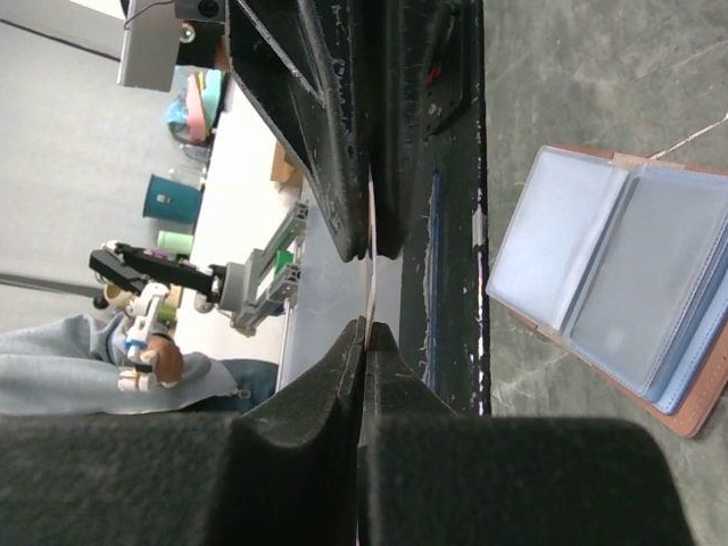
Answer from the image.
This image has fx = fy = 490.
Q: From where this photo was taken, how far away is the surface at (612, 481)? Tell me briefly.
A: It's 3.0 cm away.
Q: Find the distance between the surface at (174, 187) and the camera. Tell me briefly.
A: It's roughly 271.4 cm from the lens.
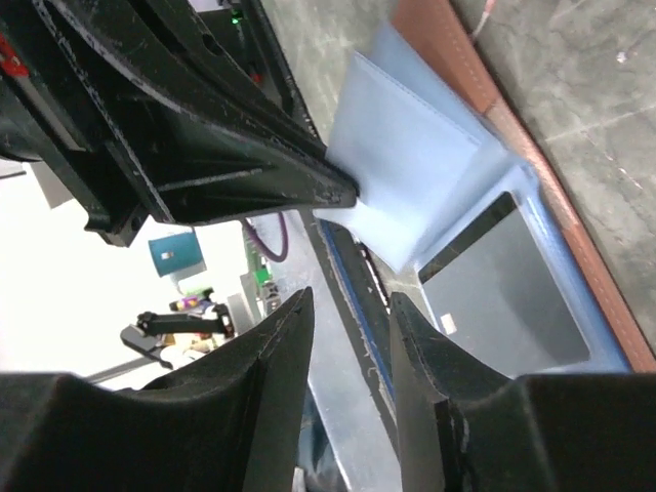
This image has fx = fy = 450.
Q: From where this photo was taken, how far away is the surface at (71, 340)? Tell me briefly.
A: It's 263.5 cm away.
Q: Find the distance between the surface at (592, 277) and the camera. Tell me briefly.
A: It's roughly 11.8 cm from the lens.
